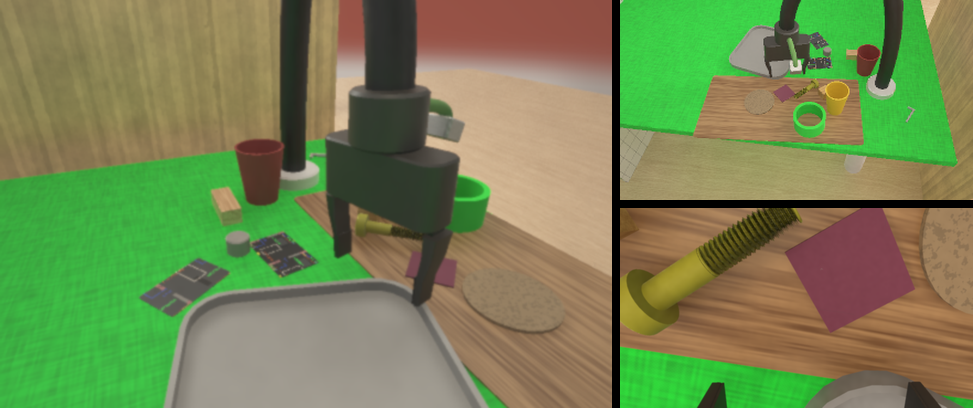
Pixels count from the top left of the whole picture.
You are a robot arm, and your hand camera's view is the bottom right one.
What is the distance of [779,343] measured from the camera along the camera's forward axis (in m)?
0.155

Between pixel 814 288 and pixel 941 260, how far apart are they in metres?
0.068

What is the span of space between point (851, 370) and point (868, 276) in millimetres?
60

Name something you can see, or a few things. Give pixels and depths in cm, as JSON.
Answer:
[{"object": "bolt", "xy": [695, 270], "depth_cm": 11.5}, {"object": "tile", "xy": [851, 267], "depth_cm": 14.0}]

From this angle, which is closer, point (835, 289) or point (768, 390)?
point (835, 289)

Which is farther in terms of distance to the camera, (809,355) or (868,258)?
(809,355)

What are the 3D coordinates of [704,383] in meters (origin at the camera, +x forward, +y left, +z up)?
(0.165, 0.057, -0.047)

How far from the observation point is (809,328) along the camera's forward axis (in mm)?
153

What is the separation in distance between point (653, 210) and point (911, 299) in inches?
5.61

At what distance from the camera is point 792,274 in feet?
0.464

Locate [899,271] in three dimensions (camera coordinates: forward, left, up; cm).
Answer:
(14.2, -5.5, 1.9)

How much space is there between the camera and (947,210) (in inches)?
5.13

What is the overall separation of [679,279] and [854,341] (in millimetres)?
101

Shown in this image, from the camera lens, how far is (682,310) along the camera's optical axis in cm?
14.6

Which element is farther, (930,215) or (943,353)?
(943,353)

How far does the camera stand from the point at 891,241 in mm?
136

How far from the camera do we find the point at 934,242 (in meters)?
0.135

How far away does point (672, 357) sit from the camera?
0.517 ft
